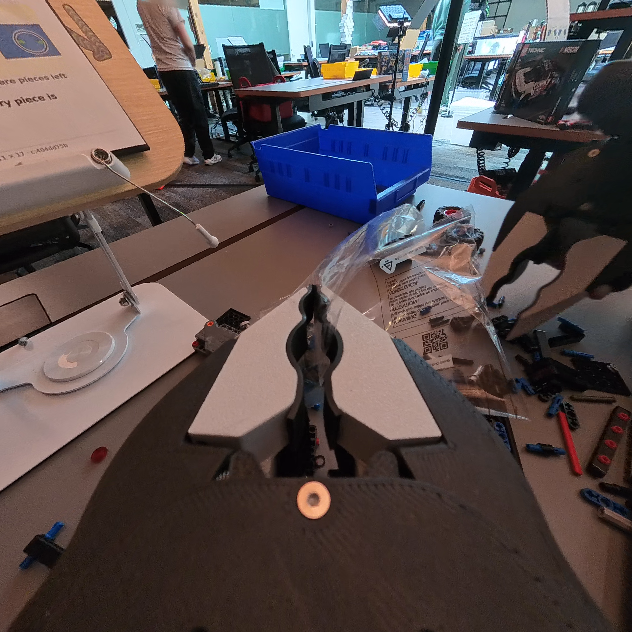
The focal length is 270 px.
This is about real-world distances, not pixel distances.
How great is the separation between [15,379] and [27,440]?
0.078 m

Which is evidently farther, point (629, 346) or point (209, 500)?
point (629, 346)

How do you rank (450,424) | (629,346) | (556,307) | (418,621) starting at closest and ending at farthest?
(418,621), (450,424), (556,307), (629,346)

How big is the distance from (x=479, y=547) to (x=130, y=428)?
0.267 m

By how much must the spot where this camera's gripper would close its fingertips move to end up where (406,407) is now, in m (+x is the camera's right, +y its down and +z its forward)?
(0.024, 0.040, -0.081)

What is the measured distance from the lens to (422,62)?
284.8 centimetres

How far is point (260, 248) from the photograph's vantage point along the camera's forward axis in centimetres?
43.0

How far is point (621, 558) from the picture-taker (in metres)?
0.157

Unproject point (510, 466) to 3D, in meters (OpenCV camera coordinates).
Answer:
(0.043, 0.033, 0.058)

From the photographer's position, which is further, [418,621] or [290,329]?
[290,329]

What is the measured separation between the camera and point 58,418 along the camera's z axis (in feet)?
0.760

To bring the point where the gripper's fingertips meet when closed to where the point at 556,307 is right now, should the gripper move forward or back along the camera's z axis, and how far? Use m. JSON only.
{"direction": "forward", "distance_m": 0.056}

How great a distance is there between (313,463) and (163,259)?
381 mm

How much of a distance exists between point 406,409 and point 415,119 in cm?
471.5

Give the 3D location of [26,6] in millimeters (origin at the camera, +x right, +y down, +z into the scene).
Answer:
(-198, -212, 182)

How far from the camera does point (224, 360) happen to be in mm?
86

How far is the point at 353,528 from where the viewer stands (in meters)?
0.045

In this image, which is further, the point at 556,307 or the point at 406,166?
the point at 406,166

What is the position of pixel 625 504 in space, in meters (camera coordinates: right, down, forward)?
(0.204, 0.124, 0.175)

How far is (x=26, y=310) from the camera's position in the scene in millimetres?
344

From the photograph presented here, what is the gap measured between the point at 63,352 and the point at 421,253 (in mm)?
353

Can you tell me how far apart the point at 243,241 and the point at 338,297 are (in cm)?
37.4

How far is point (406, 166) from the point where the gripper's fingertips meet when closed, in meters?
0.529

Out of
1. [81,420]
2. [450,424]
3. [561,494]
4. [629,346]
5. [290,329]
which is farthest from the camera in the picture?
[629,346]

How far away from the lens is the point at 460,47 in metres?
4.079

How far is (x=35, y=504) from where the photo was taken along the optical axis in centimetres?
19.0

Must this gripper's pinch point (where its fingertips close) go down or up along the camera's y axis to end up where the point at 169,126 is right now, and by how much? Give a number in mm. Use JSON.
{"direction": "up", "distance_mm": 147}
